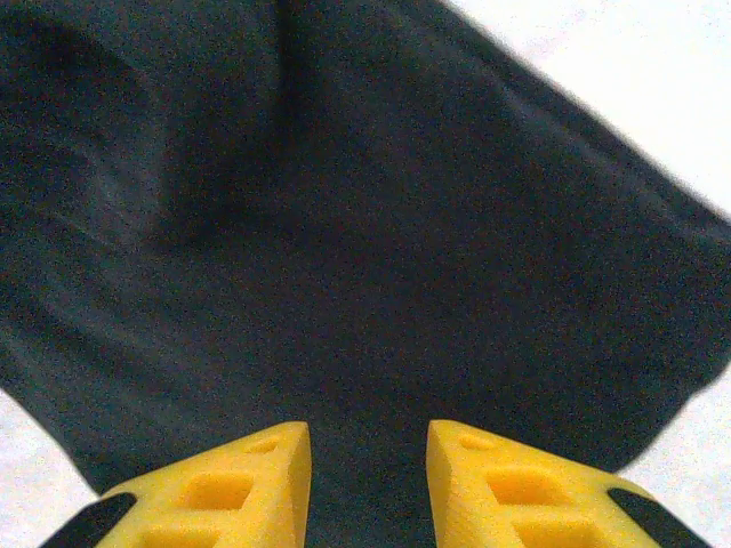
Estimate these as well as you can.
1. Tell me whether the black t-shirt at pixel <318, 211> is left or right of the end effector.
left
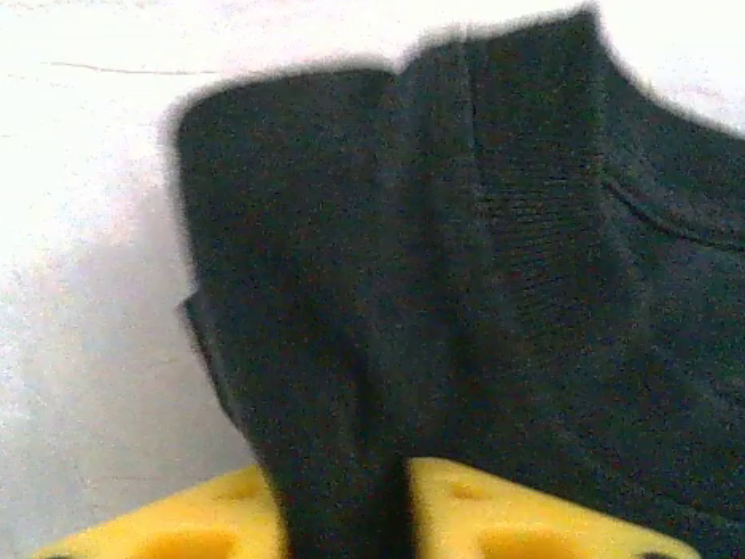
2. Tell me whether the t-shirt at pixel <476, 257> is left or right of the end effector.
right
